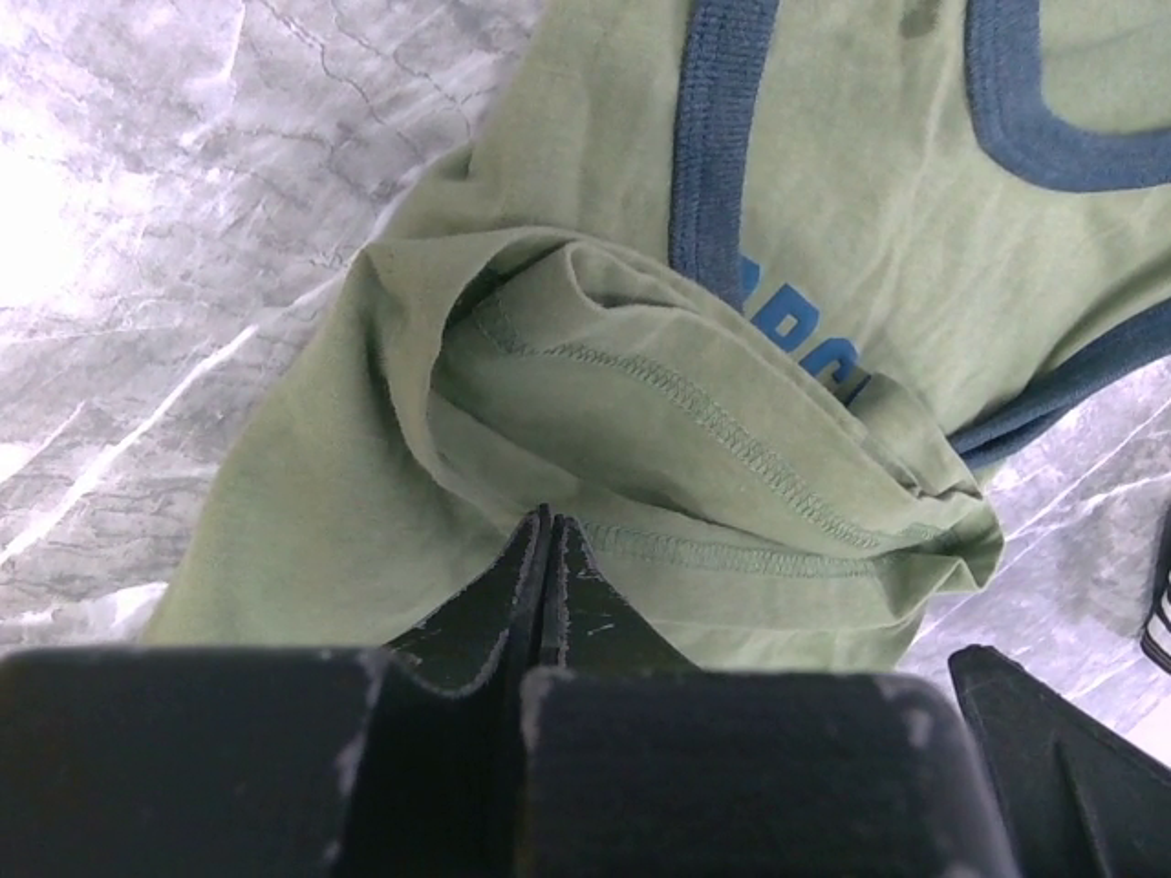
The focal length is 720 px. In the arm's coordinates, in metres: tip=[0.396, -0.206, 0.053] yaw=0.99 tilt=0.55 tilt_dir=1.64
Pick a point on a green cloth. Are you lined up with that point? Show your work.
Green cloth: pixel (509, 357)
Going straight down, the gripper lands at: (523, 484)
Offset right in the image ~ -0.004 m
Offset up in the image ~ 0.035 m
Image right, in the arm's axes = (cos(yaw), sin(yaw)) = (cos(0.99), sin(0.99)) = (0.549, 0.836)
Image up, in the arm's axes = (-sin(yaw), cos(yaw)) = (-0.836, 0.549)
Move = offset right * image right + offset up * image up = -0.004 * (0.549, 0.836) + 0.035 * (-0.836, 0.549) = (-0.031, 0.016) m
Target = tip + move = (0.396, -0.206) + (-0.031, 0.016) = (0.365, -0.190) m
Distance to move = sqrt((-0.031)**2 + 0.016**2) = 0.035 m
Lined up (within 0.02 m)? 0.035 >= 0.02, so no
